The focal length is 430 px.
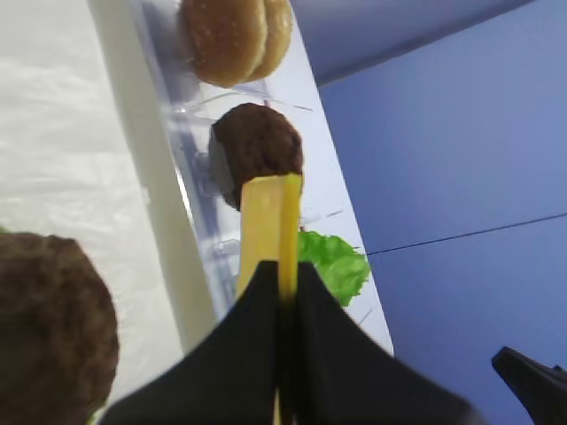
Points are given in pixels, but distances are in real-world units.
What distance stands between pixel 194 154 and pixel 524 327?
83.0 cm

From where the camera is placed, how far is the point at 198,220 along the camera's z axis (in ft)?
1.112

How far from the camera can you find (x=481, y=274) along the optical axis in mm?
913

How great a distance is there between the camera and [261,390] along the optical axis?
0.199 ft

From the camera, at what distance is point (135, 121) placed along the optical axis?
29.9 cm

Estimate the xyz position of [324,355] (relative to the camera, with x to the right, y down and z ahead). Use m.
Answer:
(0.007, 0.027, 0.072)

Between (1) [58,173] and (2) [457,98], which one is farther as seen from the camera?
(2) [457,98]

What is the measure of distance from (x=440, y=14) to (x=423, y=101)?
17.1cm

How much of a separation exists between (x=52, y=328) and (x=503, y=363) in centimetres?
39.5

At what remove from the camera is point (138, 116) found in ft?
0.981

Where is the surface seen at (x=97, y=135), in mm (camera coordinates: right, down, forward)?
(-117, -36, 273)

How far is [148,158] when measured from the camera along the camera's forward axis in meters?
0.297

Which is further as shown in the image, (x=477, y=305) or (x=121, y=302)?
(x=477, y=305)

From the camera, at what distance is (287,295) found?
0.330 feet

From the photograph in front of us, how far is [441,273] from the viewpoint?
94.7 centimetres

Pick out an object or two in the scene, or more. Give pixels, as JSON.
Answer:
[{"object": "cheese", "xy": [270, 213]}]

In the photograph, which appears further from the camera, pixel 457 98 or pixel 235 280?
pixel 457 98

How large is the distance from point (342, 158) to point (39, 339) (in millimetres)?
877
